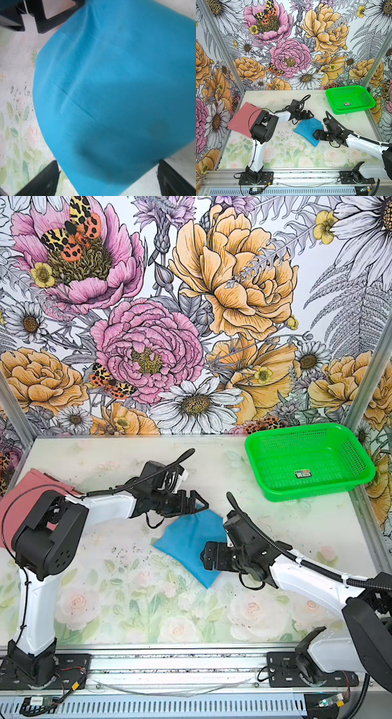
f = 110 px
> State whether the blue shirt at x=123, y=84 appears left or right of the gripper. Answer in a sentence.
To center on the blue shirt at x=123, y=84, the arm must translate right.
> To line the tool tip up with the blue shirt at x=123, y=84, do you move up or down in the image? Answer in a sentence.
To point straight at the blue shirt at x=123, y=84, the robot's hand shifts in its camera picture up.
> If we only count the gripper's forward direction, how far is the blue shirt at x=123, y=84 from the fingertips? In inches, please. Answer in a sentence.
For the fingertips to be even with the blue shirt at x=123, y=84, the arm must advance 1.8 inches.
